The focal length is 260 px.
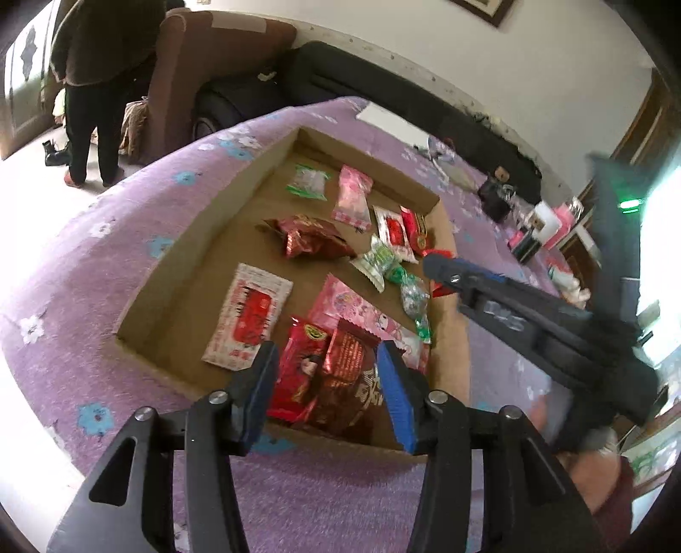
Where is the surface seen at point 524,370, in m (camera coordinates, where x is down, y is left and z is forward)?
(0.112, -0.240, 0.241)

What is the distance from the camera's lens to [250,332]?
0.141 m

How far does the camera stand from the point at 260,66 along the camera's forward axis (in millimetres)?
1125

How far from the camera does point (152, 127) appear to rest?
93.9cm

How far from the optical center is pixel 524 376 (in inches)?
9.24

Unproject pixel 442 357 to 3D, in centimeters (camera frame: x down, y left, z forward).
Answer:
(6.3, -9.0, 18.7)

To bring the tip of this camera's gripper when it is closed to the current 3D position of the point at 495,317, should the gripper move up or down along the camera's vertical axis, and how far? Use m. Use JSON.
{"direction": "up", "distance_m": 0.019}

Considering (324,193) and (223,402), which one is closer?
(223,402)

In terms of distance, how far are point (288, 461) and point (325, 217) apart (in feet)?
0.662

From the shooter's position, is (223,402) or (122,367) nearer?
(223,402)

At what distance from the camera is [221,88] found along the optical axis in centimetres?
93.6

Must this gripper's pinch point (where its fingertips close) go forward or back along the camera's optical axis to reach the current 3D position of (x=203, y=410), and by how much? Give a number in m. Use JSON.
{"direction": "back", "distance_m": 0.065}

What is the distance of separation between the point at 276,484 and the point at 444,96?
1.881 meters

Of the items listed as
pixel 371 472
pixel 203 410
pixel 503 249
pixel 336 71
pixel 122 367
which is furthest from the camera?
pixel 336 71

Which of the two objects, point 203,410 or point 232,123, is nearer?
point 203,410

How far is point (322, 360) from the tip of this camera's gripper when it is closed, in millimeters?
17

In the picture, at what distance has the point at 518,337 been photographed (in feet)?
0.263

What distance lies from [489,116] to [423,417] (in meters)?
1.890

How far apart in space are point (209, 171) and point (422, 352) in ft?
0.799

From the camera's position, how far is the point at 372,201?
0.293 m

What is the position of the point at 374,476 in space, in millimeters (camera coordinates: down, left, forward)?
(120, -28, 124)

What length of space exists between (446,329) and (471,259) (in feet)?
0.561

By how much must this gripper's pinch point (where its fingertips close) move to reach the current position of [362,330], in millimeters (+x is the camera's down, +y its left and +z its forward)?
(-4, -21, 24)

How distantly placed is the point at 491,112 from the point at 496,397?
5.903 ft

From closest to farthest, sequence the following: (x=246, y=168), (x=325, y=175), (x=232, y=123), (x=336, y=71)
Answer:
1. (x=246, y=168)
2. (x=325, y=175)
3. (x=232, y=123)
4. (x=336, y=71)

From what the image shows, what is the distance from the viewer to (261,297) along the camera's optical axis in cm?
16.0

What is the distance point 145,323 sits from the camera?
11.5 centimetres
